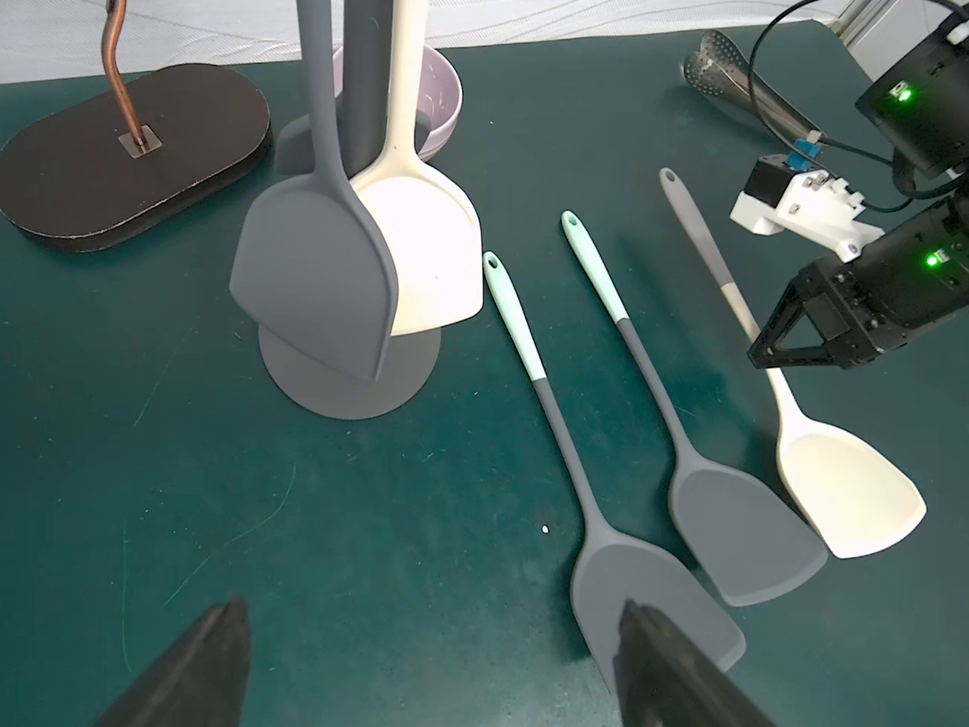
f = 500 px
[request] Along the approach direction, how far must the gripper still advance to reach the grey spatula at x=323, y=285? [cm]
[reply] 16.9 cm
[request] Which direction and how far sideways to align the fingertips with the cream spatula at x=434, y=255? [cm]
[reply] right: 0.1 cm
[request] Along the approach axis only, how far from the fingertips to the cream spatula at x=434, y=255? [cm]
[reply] 19.1 cm
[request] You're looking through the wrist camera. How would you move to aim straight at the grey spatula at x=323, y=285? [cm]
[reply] left: 5.3 cm; up: 0.6 cm
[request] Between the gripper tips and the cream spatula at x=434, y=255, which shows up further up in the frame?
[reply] the cream spatula at x=434, y=255
